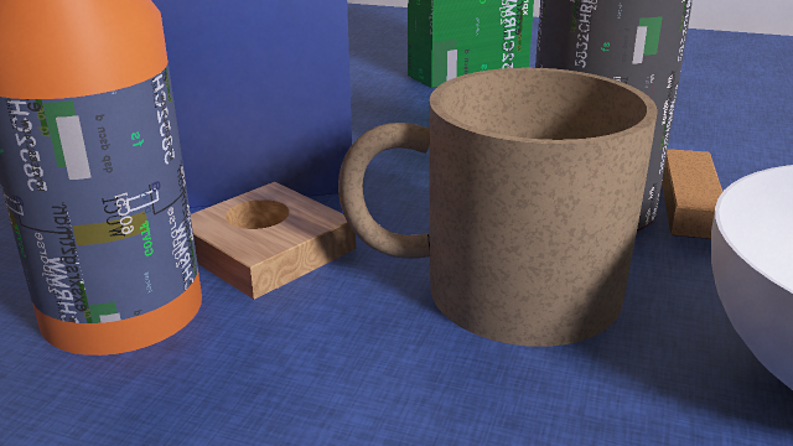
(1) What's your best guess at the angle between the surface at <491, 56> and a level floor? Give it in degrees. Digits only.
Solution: 90
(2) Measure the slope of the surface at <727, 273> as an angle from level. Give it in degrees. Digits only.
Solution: 84
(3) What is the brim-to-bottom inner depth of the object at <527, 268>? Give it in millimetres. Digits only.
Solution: 81
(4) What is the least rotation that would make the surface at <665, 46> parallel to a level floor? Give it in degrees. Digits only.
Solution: 90
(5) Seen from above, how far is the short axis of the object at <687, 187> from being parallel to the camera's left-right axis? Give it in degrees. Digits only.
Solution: 13
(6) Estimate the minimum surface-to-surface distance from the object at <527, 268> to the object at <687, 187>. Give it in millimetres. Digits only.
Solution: 49
